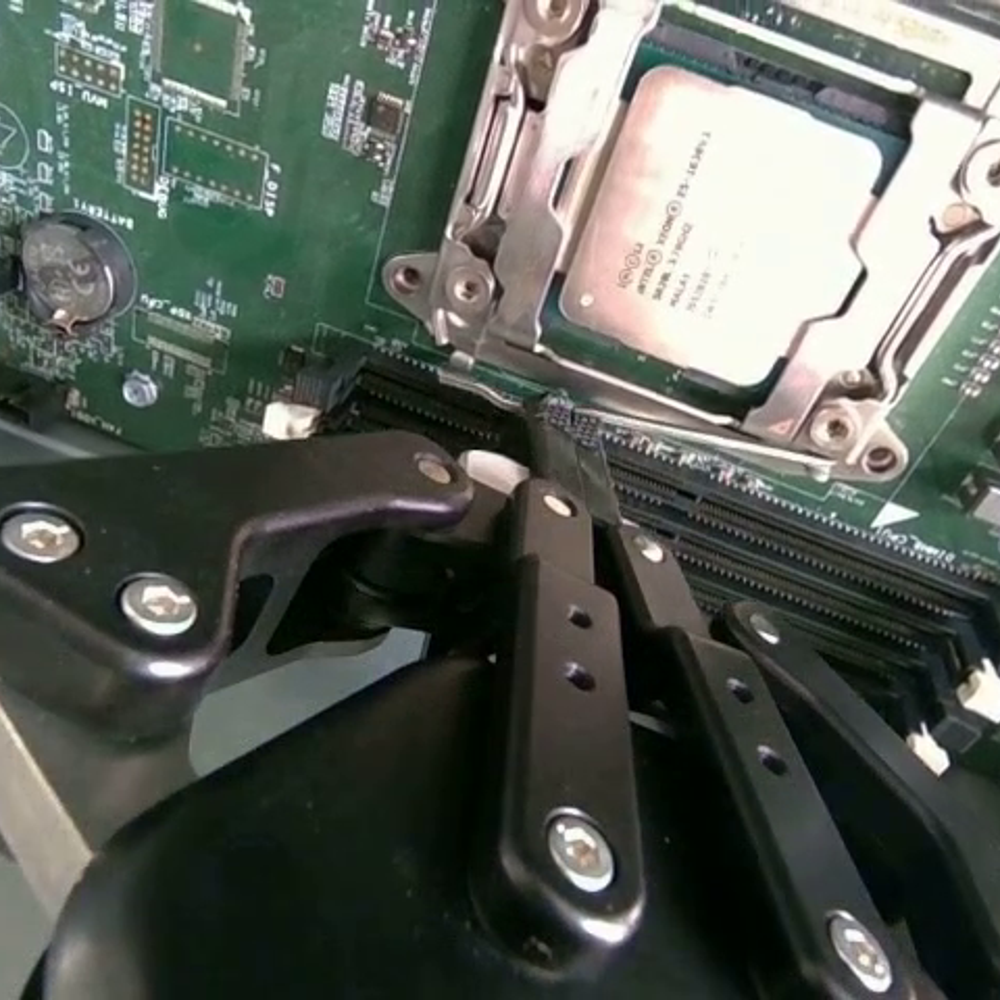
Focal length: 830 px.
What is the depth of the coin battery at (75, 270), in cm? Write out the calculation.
Physical size ~ 2.2 cm
Endpoints: (56, 213), (93, 323)
Size in the image = sqrt((93 - 56)**2 + (323 - 213)**2) = 116 px
Depth = focal length * physical size / size in the image = 830 * 2.2 / 116 = 15.7 cm
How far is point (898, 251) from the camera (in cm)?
12.8
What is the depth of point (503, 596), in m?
0.101
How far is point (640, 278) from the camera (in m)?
0.137
